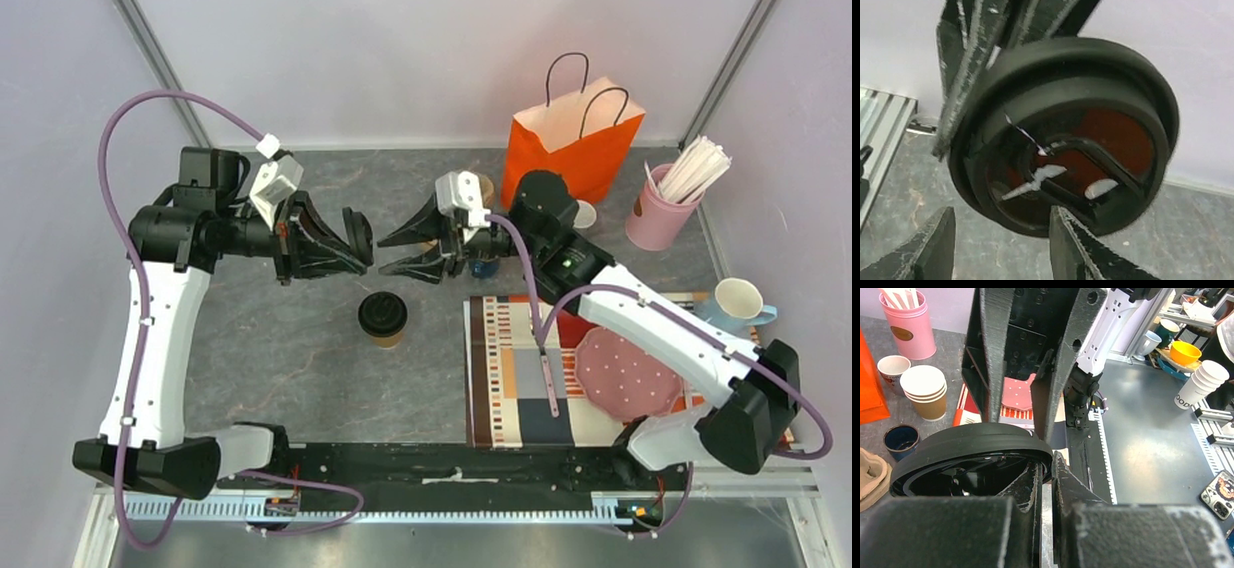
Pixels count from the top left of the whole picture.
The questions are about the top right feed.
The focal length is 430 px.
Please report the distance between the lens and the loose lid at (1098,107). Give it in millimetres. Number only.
139

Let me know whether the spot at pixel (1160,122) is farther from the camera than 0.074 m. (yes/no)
Yes.

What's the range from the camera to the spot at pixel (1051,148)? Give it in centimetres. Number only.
14.8

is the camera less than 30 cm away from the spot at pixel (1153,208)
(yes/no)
No.

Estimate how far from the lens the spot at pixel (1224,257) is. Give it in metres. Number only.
0.679

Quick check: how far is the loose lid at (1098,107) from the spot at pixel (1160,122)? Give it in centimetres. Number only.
2.6

